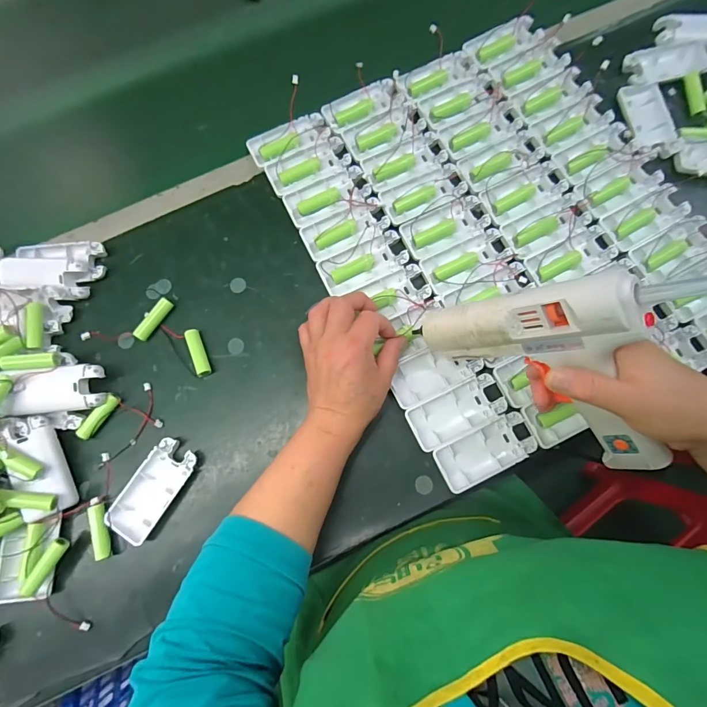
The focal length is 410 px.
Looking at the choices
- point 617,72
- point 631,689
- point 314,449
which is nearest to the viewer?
point 631,689

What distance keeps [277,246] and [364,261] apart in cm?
10.2

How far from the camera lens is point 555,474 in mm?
1054

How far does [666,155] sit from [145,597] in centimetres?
73.4

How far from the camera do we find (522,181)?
1.512 ft

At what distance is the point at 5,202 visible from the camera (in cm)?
56.5

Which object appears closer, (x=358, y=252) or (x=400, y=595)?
(x=400, y=595)

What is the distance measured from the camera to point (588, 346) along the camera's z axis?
0.29 metres

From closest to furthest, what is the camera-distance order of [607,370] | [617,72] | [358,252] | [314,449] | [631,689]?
[631,689] < [607,370] < [314,449] < [358,252] < [617,72]

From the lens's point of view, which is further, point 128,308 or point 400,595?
point 128,308

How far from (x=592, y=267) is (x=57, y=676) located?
66.5 cm

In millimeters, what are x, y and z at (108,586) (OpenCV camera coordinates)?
(-235, 223, 389)

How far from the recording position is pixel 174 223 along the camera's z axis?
468mm

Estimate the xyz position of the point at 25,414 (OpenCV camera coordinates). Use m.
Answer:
(-0.321, 0.059, 0.397)

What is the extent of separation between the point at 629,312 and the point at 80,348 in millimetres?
500

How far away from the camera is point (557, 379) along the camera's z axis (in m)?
0.29

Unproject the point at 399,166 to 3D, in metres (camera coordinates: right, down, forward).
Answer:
(0.053, -0.214, 0.462)

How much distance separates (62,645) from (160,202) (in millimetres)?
460

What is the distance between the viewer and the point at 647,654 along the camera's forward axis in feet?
0.69

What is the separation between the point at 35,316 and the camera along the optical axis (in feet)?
1.39

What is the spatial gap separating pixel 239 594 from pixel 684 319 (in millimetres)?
492

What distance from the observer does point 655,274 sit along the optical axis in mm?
432

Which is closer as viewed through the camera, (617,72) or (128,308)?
(128,308)
